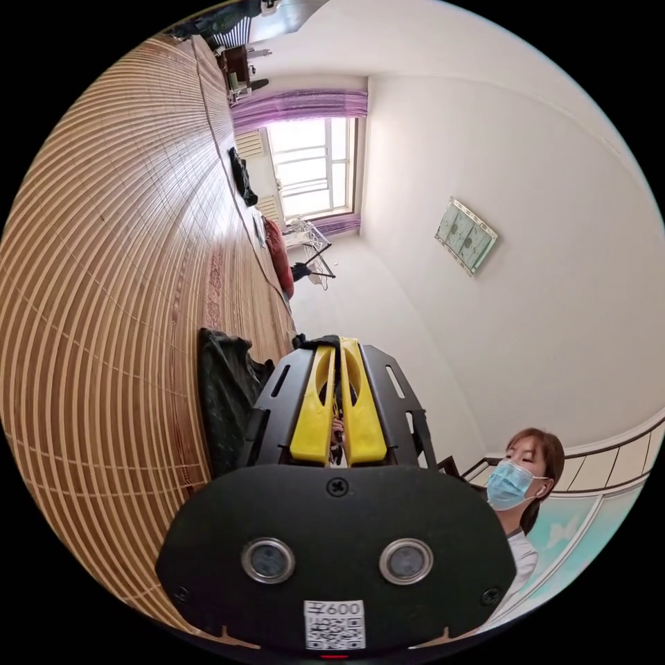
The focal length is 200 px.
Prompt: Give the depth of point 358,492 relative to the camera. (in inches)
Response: 2 in

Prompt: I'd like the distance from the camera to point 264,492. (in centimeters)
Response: 4 cm

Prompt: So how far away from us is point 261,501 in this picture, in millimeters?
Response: 41 mm

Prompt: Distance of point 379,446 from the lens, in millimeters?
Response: 65 mm

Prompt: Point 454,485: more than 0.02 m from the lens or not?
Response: yes

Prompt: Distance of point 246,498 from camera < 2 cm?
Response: no

